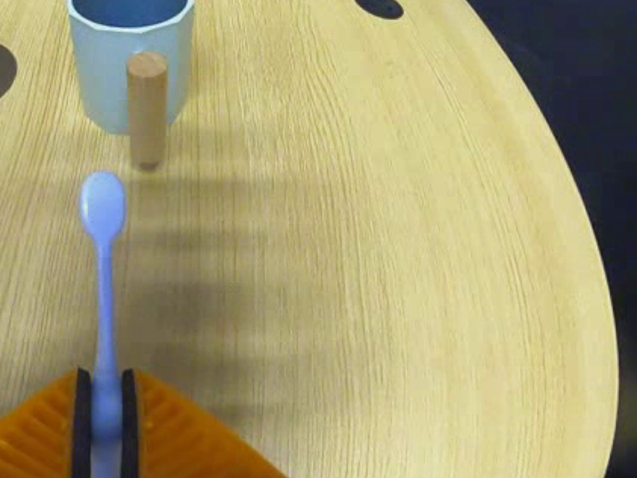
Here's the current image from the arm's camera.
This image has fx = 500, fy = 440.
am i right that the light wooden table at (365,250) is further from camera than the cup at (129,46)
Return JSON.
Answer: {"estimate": true}
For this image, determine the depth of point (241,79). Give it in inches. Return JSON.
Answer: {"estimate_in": 14.1}
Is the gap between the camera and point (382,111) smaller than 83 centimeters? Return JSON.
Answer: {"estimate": true}
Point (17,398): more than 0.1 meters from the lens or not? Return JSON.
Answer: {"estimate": true}
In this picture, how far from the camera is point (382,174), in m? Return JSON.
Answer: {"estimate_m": 0.348}
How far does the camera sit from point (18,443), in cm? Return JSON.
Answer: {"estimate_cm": 9.0}
